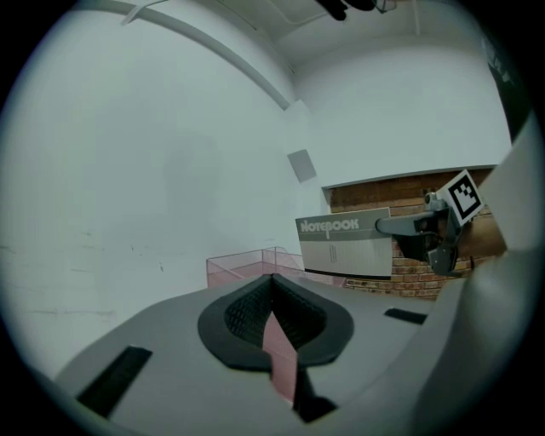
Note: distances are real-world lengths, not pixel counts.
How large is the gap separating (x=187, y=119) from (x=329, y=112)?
101.1 cm

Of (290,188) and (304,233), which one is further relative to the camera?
(290,188)

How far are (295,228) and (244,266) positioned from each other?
0.473 m

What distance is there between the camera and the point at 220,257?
14.90 inches

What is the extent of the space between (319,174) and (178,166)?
0.825 metres

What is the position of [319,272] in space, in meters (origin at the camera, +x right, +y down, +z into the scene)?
(0.109, 0.127, 0.268)

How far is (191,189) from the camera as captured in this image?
1.151 ft

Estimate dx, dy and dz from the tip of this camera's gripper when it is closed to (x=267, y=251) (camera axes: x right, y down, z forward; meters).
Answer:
(-0.024, 0.090, 0.397)

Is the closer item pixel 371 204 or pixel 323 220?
pixel 323 220

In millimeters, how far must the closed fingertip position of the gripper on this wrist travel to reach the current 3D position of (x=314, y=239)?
183

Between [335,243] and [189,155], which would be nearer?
[335,243]

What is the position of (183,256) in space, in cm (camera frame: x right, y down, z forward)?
(-25.3, 11.7, 31.8)

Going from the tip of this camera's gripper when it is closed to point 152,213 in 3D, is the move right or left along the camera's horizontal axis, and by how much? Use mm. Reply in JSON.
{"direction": "left", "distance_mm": 317}

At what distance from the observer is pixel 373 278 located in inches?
8.02

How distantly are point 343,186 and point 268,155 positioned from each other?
0.623m

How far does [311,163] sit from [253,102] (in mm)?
516

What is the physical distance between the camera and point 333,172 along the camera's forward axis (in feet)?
2.644

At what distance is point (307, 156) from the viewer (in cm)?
76.8

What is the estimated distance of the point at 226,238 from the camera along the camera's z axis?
0.434 meters

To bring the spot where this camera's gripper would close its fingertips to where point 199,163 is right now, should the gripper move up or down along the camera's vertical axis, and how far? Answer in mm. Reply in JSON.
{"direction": "up", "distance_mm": 229}

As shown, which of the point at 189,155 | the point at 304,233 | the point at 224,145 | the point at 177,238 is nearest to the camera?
the point at 304,233

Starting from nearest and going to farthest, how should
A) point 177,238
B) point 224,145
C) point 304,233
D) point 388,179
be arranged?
1. point 304,233
2. point 177,238
3. point 224,145
4. point 388,179

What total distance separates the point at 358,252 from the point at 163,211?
47.3 centimetres

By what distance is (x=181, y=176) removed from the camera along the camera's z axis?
32.8 cm

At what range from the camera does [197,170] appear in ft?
1.202

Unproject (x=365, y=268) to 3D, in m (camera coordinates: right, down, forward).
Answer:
(0.186, 0.104, 0.211)

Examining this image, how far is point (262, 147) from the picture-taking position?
63.1 centimetres
